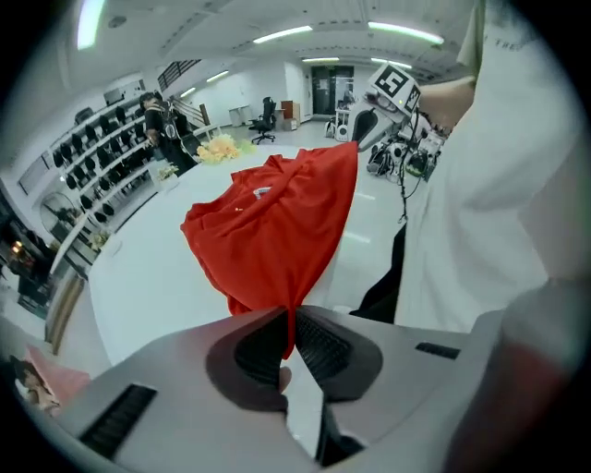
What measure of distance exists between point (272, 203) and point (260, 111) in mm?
5869

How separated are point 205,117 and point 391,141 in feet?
20.12

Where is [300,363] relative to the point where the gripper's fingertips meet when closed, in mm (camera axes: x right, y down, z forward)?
(2, 90, 15)

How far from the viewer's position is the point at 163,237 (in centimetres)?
24.2

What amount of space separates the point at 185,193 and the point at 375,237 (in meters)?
1.54

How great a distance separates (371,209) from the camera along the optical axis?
1552mm

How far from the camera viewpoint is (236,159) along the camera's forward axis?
467mm

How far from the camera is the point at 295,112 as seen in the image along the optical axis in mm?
3819

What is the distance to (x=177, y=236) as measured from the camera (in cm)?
24.0

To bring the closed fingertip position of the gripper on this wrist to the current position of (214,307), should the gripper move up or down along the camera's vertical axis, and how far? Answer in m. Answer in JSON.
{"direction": "down", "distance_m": 0.039}

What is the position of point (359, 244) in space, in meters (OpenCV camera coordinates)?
(0.669, 0.077, 1.294)

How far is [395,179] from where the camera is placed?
6.175ft

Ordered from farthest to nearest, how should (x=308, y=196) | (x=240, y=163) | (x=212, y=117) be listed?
(x=212, y=117)
(x=240, y=163)
(x=308, y=196)

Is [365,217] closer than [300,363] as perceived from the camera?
No

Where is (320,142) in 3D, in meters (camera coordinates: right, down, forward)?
(0.703, -2.286, 2.972)

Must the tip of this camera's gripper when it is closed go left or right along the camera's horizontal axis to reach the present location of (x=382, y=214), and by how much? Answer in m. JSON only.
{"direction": "right", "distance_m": 1.085}

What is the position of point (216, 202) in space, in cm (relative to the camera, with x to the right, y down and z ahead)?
(-16.5, -7.4, 27.9)

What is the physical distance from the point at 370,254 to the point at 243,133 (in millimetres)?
5083

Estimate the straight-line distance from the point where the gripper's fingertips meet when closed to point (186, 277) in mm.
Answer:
189

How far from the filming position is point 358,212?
1541 millimetres

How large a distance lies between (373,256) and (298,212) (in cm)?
128.7

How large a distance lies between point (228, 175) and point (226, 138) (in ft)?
0.77

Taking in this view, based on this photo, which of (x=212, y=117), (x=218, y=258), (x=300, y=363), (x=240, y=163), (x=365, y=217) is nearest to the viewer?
(x=300, y=363)

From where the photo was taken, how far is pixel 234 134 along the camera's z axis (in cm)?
396.9

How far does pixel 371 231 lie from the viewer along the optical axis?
1371 millimetres

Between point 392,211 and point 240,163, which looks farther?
point 392,211

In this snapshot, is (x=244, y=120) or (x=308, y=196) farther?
(x=244, y=120)
